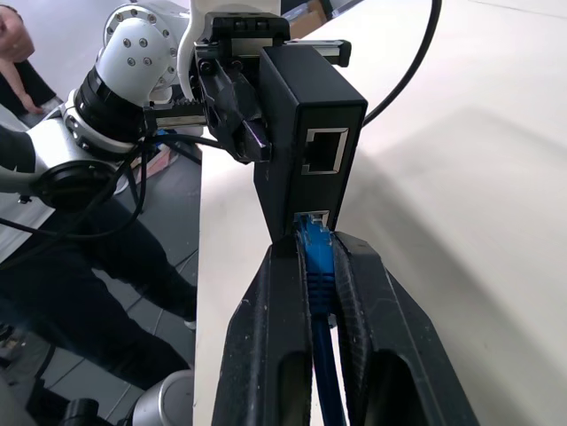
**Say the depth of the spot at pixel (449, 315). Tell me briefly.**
Roughly 0.174m from the viewpoint.

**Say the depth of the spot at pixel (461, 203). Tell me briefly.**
Roughly 0.214m from the viewpoint.

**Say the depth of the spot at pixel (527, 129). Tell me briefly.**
Roughly 0.229m from the viewpoint.

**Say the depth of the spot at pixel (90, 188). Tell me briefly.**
Roughly 0.285m from the viewpoint.

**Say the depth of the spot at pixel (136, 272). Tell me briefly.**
Roughly 0.862m from the viewpoint.

